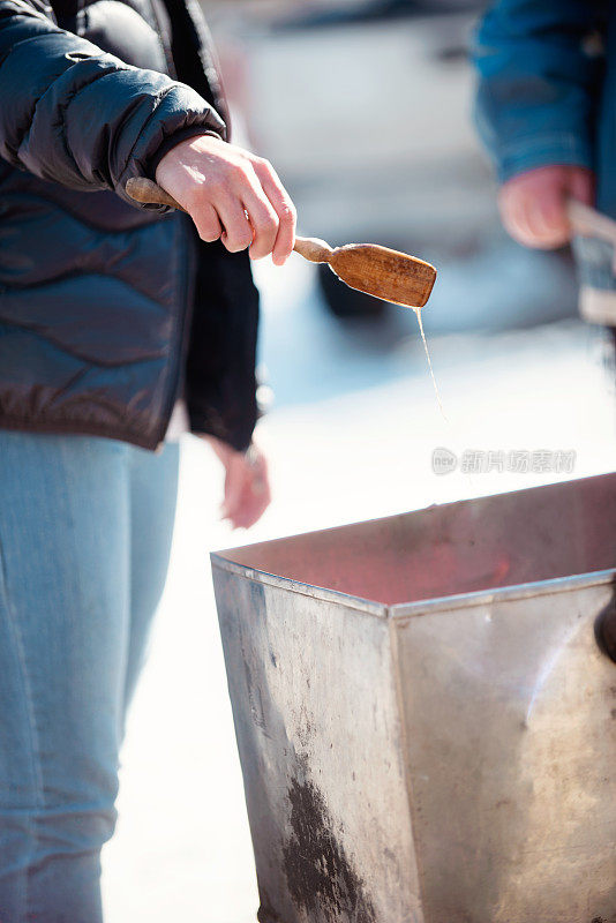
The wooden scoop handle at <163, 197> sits 1.45 m from the camera.
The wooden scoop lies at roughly 1.53 m from the camera.
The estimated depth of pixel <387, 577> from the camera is 1.86 m.
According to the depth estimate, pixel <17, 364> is 1.68 m from the camera.
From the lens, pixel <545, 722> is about 1.47 m away.
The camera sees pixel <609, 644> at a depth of 1.44 m.
